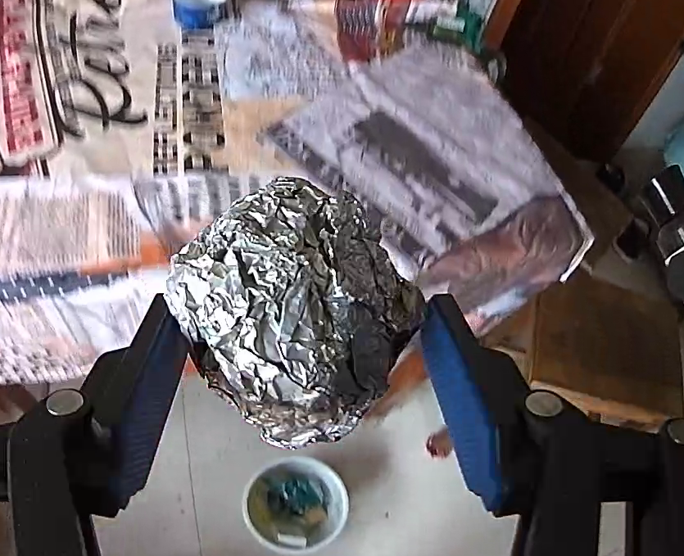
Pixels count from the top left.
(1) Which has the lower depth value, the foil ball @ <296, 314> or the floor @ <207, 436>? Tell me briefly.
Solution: It looks like the foil ball is nearer.
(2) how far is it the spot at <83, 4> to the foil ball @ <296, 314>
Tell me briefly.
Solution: I'd say 60.8 cm.
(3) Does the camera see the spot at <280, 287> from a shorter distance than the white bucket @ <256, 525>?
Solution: Yes
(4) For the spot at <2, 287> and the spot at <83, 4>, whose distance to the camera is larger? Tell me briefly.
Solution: The spot at <83, 4> is further.
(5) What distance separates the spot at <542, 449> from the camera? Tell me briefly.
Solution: It's 7.3 cm away.
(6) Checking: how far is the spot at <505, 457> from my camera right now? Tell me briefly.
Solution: Depth: 7.4 cm.
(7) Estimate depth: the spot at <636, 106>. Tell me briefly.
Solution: Looks like 158.5 cm.
